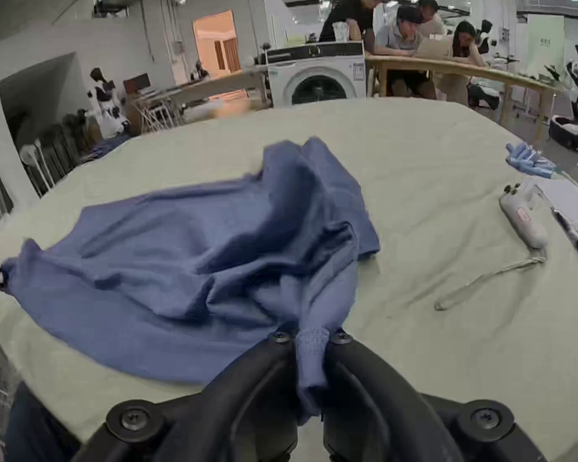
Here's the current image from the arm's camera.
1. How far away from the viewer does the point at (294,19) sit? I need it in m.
5.54 m
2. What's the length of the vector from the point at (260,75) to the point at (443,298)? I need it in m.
1.64 m
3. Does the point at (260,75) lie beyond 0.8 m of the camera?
yes
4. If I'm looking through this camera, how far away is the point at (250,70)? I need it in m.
1.30 m
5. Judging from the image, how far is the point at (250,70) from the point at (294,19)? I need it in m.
7.07 m
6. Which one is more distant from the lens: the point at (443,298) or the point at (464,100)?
the point at (464,100)
